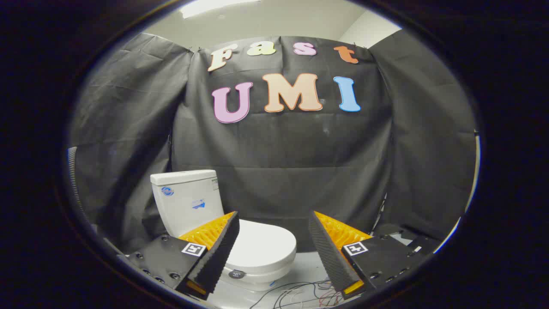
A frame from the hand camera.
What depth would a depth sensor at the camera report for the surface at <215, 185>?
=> About 675 millimeters.
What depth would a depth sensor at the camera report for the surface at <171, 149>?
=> About 892 millimeters.
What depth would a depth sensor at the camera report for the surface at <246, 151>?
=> About 834 millimeters.
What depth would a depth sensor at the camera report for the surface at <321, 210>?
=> About 795 millimeters.
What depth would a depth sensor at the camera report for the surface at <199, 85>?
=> About 834 millimeters.
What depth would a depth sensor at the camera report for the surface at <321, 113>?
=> About 757 millimeters.
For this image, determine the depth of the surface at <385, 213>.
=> About 707 millimeters.
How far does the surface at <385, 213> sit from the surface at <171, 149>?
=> About 1715 millimeters.
